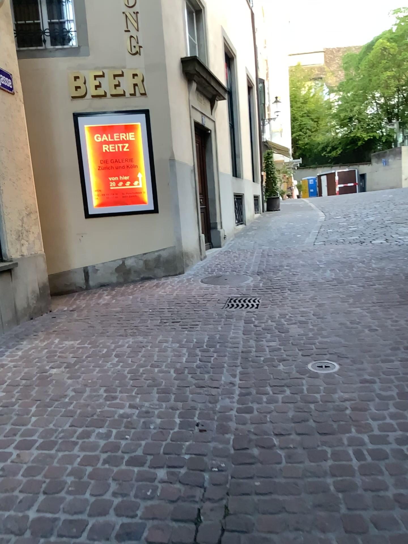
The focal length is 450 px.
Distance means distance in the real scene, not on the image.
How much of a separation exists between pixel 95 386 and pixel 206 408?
772 mm

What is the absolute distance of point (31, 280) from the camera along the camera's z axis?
15.7ft

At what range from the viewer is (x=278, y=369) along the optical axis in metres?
3.08

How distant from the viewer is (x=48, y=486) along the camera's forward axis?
1.95m

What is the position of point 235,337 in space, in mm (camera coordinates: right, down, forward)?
(278, 608, 3826)

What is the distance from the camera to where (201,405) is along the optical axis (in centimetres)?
264

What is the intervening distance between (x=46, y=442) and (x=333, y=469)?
139cm

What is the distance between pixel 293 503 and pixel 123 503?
68 cm

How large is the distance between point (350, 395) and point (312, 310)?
5.79ft

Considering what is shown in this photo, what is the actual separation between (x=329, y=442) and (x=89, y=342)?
2.29 m

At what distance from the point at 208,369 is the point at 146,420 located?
2.58 feet

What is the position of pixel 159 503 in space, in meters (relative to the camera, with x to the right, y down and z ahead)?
(-0.18, 0.97, 1.84)

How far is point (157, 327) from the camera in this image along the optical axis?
13.9 ft

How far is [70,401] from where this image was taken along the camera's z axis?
271cm

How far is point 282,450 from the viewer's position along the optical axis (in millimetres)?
2141

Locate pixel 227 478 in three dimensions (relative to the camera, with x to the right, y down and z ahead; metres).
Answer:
(0.11, 0.93, 1.99)

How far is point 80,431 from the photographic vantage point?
2373 mm

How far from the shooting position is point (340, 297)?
4.59 metres
